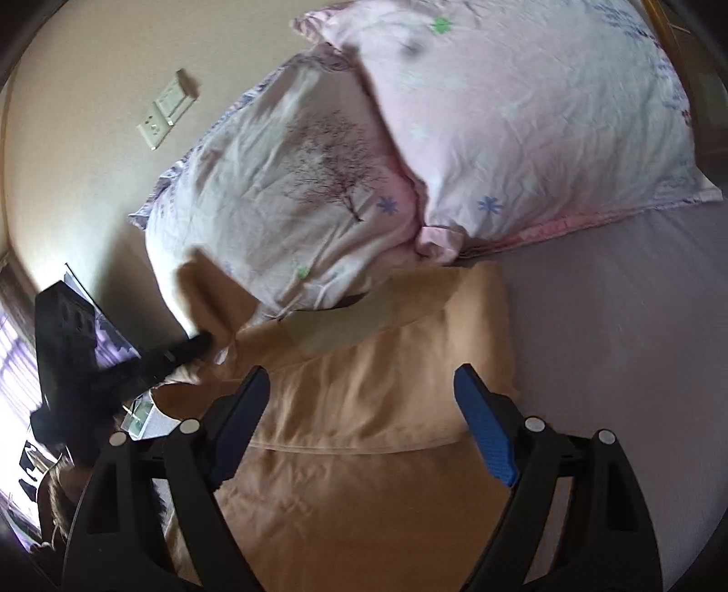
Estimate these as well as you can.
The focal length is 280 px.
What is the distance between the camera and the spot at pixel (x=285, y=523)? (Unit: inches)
7 in.
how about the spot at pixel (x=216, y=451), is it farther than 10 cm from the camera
No.
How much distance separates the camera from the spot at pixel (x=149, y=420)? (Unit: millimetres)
466 mm.
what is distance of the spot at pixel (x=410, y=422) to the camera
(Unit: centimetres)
21 cm.
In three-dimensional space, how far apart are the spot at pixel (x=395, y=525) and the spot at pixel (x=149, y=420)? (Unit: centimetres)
63 cm.
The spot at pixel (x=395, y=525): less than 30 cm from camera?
Yes.
